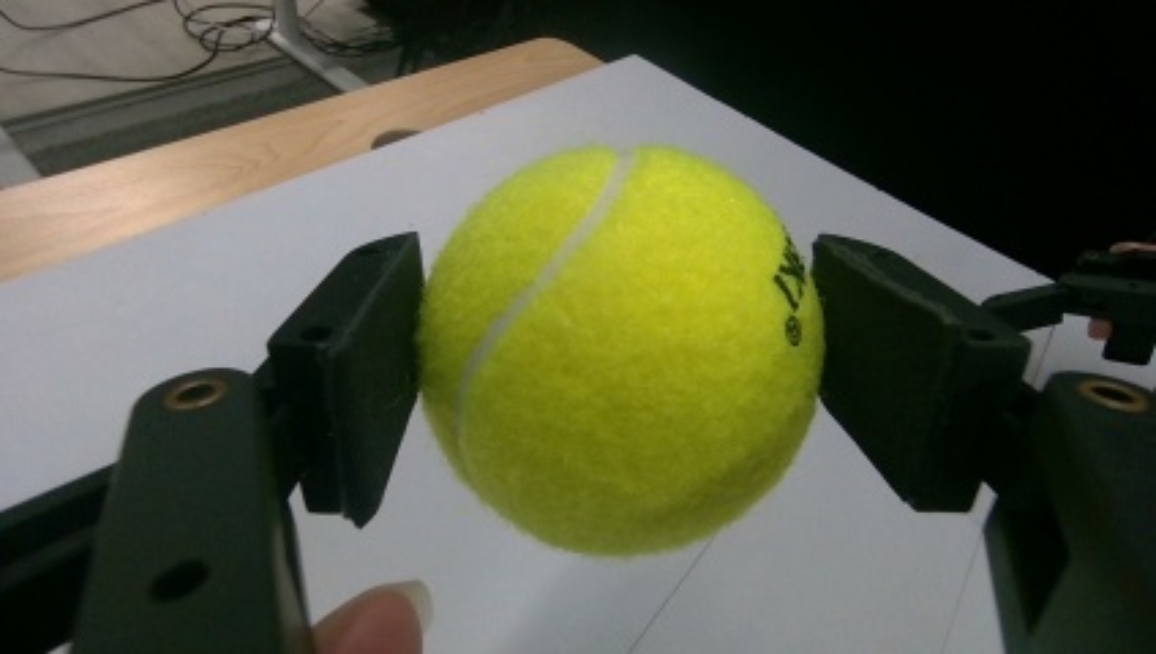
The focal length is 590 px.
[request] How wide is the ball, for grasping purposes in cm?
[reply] ~6.5 cm
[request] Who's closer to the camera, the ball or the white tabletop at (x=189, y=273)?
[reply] The ball
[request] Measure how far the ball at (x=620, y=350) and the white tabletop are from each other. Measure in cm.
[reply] ~28.1 cm
